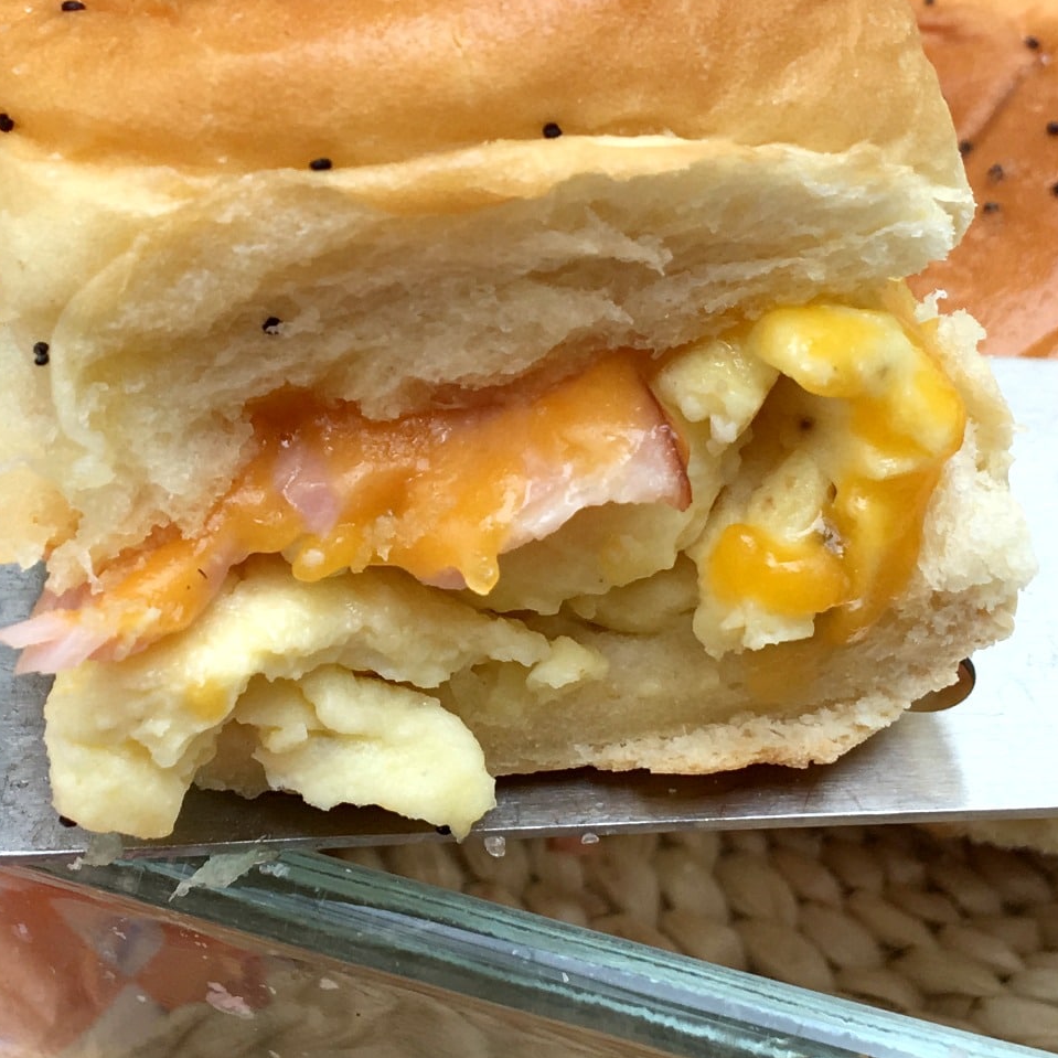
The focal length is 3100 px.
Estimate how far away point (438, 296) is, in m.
0.184
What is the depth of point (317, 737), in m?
0.192
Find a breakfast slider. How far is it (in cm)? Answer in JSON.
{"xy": [417, 230], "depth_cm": 17.9}
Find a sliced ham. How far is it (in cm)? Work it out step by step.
Location: (380, 501)
Edge pixels: (2, 633), (664, 415)
Size in the image = √((664 - 2)² + (633 - 415)²) = 697 px
True size ≈ 4.2 cm
Distance = focal length · true size / size in the image = 3100 · 4.2 / 697 = 18.7 cm
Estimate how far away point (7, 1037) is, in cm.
22.4
